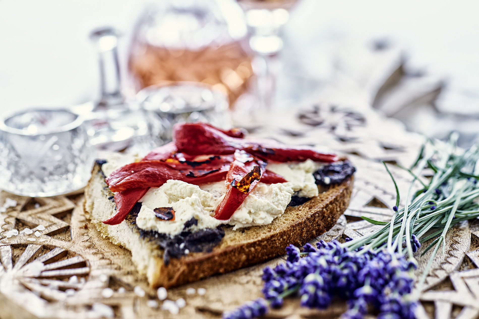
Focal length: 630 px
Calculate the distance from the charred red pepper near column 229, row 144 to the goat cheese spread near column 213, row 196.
That's roughly 4.4 cm.

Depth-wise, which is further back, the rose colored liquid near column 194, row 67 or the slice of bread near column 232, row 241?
The rose colored liquid is deeper.

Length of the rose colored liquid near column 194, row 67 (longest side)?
8.8 cm, roughly.

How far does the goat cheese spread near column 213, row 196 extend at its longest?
Estimated 9.4 cm.

